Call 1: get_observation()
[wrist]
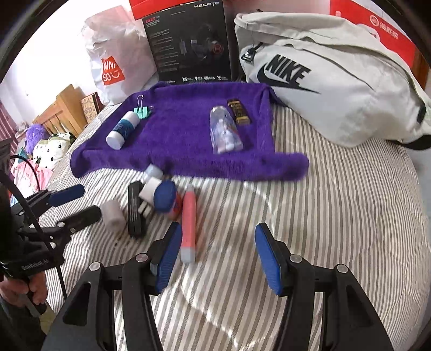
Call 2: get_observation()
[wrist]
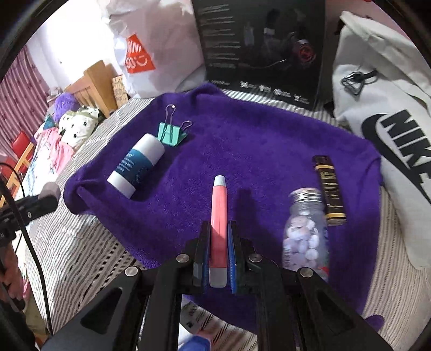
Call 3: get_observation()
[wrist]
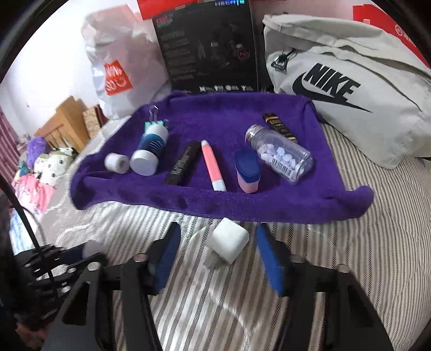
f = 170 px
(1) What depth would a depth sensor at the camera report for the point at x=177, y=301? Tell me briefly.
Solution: 0.117 metres from the camera.
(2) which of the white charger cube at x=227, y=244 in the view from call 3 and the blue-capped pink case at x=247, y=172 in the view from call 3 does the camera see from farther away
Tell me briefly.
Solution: The blue-capped pink case, I'd say.
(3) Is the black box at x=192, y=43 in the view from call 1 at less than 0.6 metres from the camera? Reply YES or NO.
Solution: YES.
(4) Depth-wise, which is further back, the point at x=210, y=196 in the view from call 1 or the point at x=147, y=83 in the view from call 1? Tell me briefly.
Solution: Farther: the point at x=147, y=83 in the view from call 1
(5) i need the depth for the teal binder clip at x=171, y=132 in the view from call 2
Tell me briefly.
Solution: Roughly 0.205 metres.
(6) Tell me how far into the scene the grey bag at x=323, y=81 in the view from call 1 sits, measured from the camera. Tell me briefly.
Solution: Roughly 0.166 metres.
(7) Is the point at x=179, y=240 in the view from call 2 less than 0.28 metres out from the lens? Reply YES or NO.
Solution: YES.
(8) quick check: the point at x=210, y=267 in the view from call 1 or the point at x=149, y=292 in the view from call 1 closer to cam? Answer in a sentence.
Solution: That's the point at x=149, y=292 in the view from call 1.
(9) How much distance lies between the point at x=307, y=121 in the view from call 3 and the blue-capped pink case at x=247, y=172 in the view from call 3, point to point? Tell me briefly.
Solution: Looks like 0.136 metres.
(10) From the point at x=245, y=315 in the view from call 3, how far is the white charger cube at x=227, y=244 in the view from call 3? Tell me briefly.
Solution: 0.065 metres
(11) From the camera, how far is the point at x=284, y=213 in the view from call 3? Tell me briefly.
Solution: Around 0.127 metres.
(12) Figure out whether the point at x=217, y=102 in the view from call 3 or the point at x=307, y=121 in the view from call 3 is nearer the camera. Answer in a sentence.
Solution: The point at x=307, y=121 in the view from call 3 is nearer.
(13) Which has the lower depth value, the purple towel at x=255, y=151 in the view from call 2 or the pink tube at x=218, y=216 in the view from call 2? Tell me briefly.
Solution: The pink tube, by the look of it.
